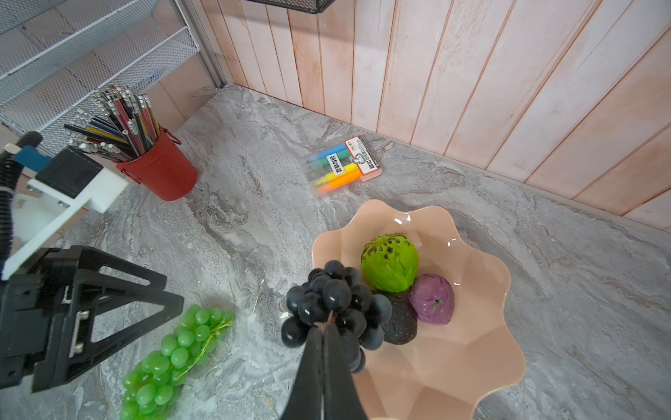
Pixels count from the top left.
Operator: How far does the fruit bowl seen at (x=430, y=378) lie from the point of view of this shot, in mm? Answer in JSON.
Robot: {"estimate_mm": 274}
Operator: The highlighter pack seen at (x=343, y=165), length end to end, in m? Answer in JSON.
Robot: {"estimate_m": 0.128}
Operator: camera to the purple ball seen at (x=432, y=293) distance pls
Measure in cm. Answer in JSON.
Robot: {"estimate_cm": 28.3}
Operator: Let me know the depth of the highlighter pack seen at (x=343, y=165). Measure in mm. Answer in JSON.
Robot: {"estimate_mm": 448}
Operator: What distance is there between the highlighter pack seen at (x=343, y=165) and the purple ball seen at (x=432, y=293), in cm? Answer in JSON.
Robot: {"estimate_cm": 25.5}
